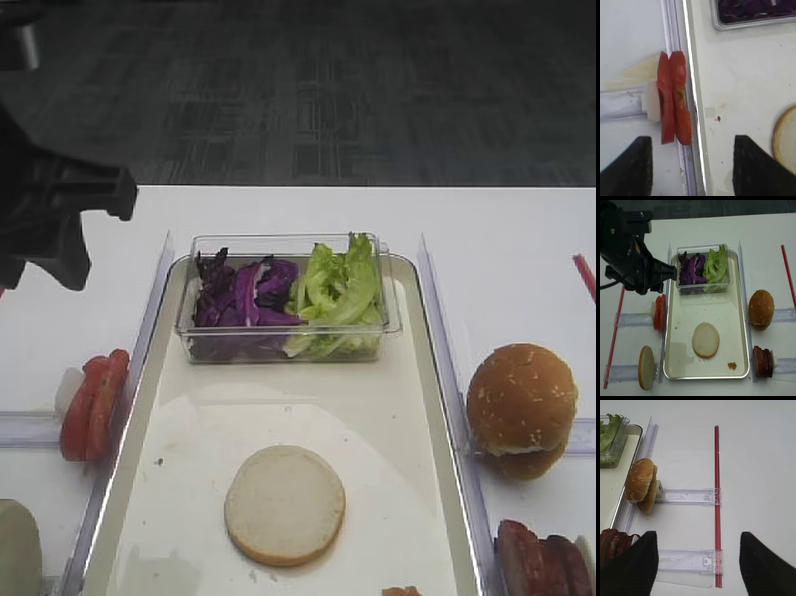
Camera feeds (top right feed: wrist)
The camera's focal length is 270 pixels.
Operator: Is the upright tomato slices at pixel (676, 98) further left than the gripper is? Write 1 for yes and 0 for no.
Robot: 1
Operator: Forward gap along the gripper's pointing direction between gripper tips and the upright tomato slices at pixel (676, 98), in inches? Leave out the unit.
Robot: 5.1
